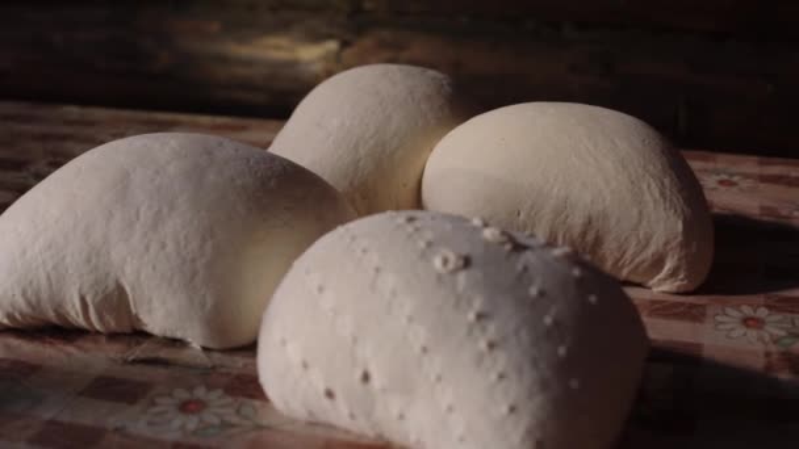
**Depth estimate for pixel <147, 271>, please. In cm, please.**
83.7 centimetres

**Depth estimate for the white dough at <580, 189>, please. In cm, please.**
91.2 centimetres

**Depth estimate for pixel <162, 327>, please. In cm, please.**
84.7 centimetres

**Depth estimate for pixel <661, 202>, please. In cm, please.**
91.1 centimetres

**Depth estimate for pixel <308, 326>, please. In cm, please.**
75.9 centimetres

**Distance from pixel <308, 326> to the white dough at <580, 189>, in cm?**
23.4 centimetres

